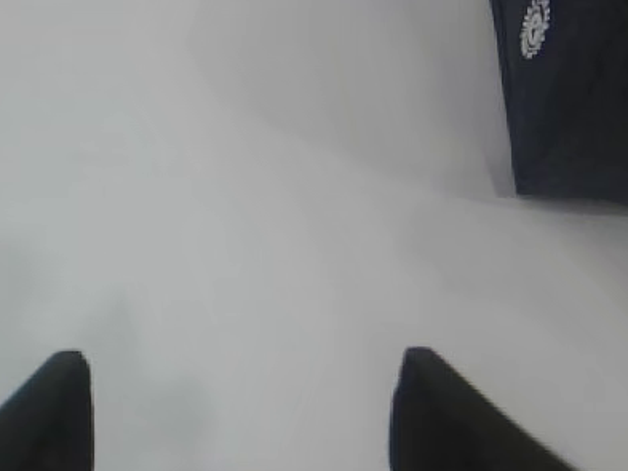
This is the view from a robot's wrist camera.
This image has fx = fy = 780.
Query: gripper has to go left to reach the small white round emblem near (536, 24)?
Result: No
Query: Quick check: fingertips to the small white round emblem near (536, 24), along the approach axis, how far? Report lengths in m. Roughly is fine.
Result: ~0.34 m
